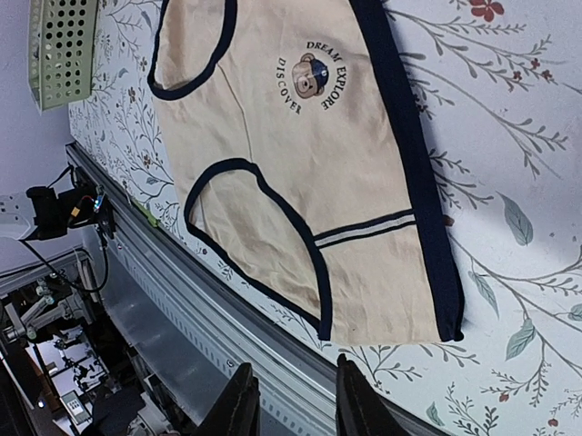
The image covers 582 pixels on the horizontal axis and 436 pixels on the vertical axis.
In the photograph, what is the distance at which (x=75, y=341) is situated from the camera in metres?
2.972

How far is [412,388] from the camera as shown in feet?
0.585

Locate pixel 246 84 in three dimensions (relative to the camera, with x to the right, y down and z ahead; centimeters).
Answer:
(-2.9, -8.4, 18.5)

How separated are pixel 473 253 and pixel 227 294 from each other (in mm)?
233

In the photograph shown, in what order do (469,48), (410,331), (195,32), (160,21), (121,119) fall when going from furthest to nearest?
(121,119) > (160,21) > (195,32) > (410,331) > (469,48)

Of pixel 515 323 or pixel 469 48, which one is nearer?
pixel 469 48

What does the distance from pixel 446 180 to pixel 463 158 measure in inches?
0.51

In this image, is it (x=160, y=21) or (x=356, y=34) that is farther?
(x=160, y=21)

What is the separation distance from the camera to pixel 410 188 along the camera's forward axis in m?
0.141

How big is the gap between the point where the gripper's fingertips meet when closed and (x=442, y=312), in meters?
0.095

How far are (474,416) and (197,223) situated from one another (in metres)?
0.271

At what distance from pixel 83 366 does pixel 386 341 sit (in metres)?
4.091

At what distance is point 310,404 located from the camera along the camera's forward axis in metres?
0.259

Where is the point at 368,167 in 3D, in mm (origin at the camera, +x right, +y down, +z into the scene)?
(39, -25, 153)

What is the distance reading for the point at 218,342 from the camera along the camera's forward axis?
32.9cm

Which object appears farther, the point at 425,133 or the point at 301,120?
the point at 301,120

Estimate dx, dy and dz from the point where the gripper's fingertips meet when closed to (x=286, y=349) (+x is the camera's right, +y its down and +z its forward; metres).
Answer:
(-0.006, 0.066, 0.164)

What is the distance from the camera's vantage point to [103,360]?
281.3cm

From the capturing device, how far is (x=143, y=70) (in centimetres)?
26.2

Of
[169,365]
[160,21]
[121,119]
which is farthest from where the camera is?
[169,365]

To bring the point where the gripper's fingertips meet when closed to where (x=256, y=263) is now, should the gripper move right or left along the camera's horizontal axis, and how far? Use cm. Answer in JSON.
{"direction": "left", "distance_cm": 2.9}

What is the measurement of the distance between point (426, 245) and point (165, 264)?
0.313 meters

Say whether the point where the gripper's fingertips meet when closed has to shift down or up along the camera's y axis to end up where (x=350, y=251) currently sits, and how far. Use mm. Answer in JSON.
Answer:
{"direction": "up", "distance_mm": 32}

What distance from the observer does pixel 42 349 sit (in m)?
2.758

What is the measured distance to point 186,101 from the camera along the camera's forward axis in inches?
9.07

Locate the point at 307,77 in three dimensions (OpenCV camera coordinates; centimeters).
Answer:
(0.8, -7.5, 15.7)

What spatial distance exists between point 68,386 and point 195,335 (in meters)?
3.864
